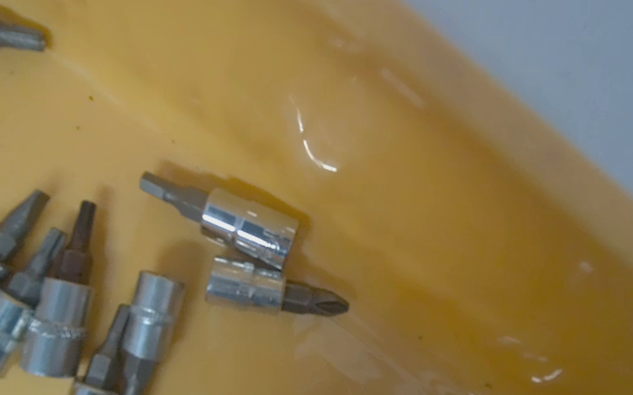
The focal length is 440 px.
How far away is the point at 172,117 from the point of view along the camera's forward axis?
10.9 cm

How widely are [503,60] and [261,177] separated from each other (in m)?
0.073

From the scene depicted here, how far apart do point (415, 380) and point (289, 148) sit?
0.064 m

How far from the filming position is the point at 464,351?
11.5 centimetres

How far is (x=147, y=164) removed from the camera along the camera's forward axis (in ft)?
0.353

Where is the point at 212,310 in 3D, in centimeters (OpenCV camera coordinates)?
(-2.6, 2.7, 10.6)

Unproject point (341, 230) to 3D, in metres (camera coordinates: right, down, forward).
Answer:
(0.006, 0.008, 0.110)

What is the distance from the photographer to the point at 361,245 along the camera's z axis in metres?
0.110

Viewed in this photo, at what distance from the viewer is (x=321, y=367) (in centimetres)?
11.0

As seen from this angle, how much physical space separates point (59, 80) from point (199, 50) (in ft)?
0.131

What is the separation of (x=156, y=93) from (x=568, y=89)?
4.31 inches

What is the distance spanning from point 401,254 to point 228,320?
0.044 m

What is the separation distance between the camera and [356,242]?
0.361 feet

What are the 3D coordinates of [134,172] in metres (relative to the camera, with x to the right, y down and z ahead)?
(-0.046, -0.006, 0.107)

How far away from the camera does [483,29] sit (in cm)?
13.6

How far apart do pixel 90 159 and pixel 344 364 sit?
8.0cm

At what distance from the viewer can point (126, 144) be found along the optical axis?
0.107 metres

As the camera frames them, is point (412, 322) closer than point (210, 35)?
No

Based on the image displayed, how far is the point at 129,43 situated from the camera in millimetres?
101
